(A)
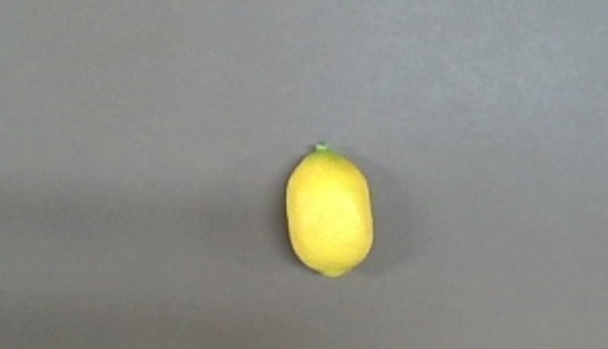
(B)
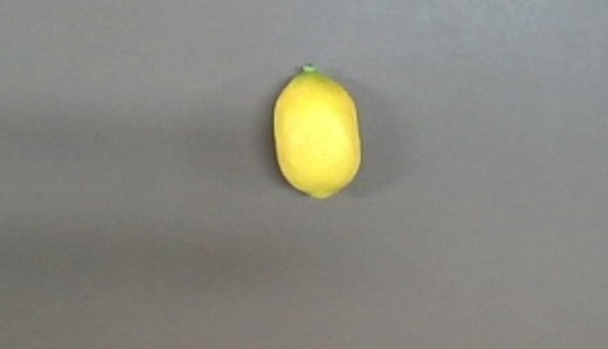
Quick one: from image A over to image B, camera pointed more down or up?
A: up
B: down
B
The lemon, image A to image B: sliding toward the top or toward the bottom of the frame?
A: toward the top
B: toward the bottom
A
